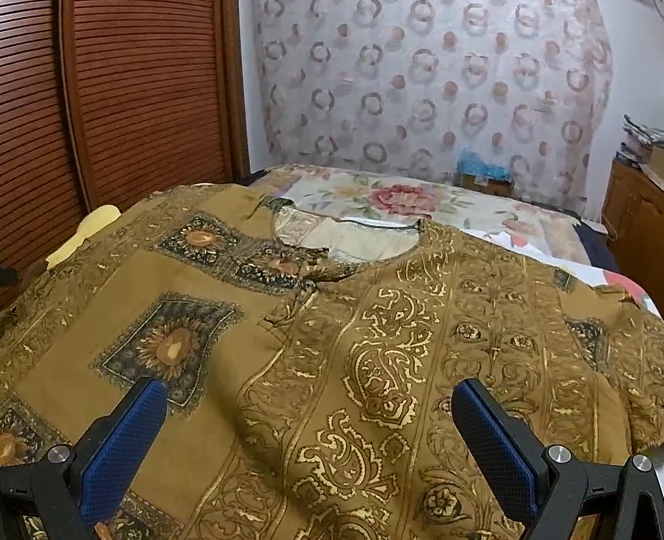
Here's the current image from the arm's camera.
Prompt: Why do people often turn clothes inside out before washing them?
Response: It helps protect the colours and prints on the outside from fading and rubbing.

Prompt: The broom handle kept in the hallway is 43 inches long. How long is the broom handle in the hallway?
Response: 43 inches

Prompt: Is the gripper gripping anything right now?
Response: No, its jaws are open.

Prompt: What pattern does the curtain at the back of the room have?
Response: It has rows of brownish-pink rings and dots on a pale background.

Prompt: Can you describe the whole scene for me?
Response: A brown and gold patterned garment is spread out in front of an open gripper in a bedroom. Behind it are a bed with a flowery cover and a pale curtain, with reddish-brown slatted doors on the left and a wooden cabinet on the right.

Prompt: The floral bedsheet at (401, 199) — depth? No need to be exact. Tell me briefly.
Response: Maybe 48 inches.

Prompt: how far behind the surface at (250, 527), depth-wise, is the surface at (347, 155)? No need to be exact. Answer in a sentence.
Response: Depth difference is 77 inches.

